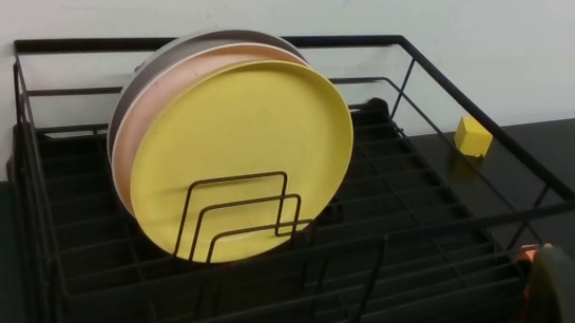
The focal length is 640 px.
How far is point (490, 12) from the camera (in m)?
0.819
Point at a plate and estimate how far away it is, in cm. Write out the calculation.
Position in the image: (264, 116)
Edges: (148, 237), (333, 86)
Span in the image = √((333 - 148)² + (237 - 86)²) = 239 px
Actual span ≈ 20.4 cm
Distance = focal length × actual span / span in the image = 640 × 20.4 / 239 = 54.6 cm
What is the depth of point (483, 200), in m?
0.768
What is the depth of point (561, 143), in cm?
92.9
